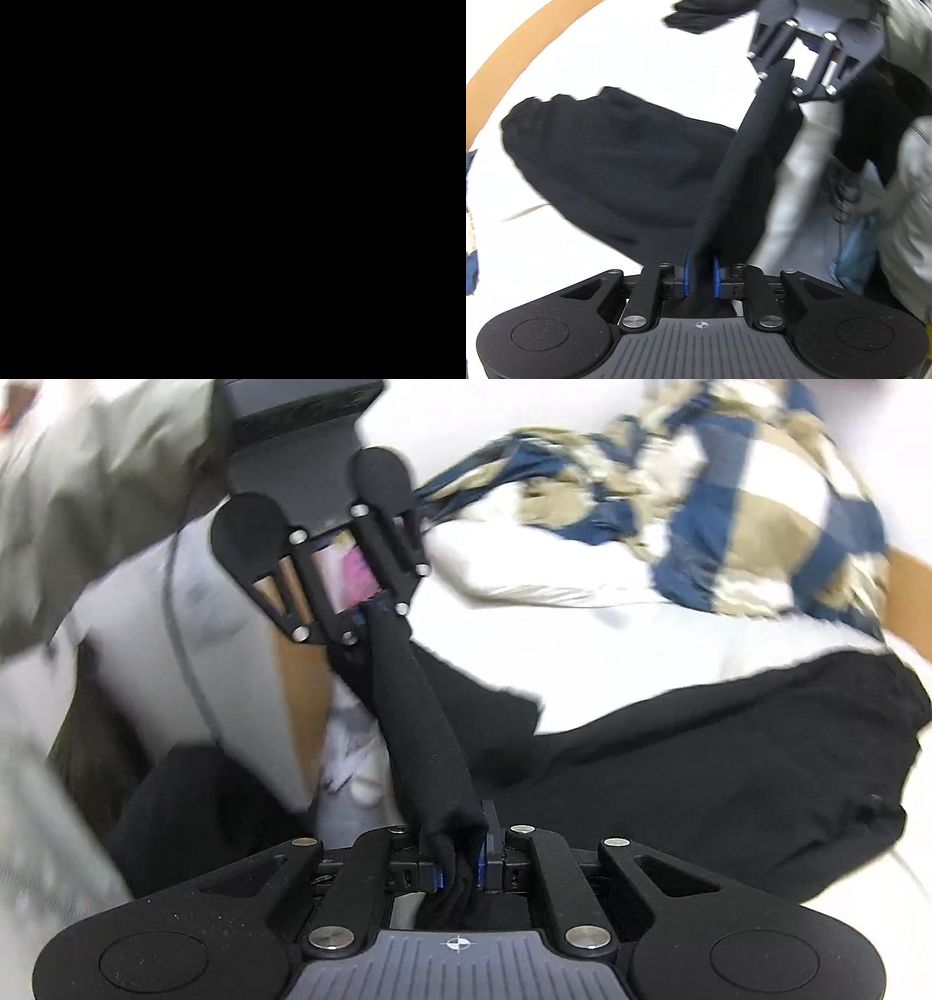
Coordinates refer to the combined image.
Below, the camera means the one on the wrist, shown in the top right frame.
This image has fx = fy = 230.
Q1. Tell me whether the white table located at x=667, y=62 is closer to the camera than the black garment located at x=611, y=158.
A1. No

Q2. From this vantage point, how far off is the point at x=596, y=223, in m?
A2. About 0.330 m

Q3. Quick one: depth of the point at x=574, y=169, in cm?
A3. About 38.3 cm

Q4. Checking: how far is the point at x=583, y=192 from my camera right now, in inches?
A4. About 14.1 in

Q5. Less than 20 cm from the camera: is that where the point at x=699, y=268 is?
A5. Yes

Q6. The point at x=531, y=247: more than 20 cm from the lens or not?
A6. Yes

